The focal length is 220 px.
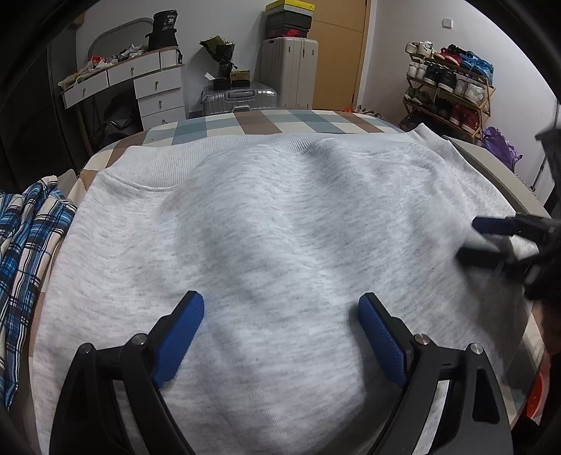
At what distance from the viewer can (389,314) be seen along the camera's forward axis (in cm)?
8.2

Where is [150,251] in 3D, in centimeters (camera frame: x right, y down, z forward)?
(-8.2, 0.9, 12.1)

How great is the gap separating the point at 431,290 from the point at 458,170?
0.263 metres

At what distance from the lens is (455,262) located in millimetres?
108

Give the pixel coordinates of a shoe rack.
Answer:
(448, 87)

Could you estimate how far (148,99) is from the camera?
1.035 meters

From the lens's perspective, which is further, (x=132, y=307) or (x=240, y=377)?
(x=132, y=307)

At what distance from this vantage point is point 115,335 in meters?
0.082

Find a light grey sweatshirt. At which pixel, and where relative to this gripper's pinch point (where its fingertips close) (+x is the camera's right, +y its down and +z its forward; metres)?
[281, 227], offset (0.001, -0.040, -0.012)

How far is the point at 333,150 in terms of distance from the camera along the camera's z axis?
0.520ft

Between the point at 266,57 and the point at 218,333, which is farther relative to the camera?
the point at 266,57

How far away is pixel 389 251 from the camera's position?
116mm

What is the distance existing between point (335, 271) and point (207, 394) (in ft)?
0.291

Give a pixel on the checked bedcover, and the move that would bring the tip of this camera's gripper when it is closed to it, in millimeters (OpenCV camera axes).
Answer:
(266,122), offset (-24, -255, 241)

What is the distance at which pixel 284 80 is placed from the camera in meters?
1.260

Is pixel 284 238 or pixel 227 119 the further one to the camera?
pixel 227 119

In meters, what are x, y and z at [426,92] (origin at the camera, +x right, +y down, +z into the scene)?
(1.074, -1.058, 1.017)

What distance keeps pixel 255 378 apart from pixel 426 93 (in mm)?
1812

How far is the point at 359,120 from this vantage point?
17.97 inches

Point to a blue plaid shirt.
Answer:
[25, 252]

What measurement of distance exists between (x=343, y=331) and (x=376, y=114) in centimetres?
216.7
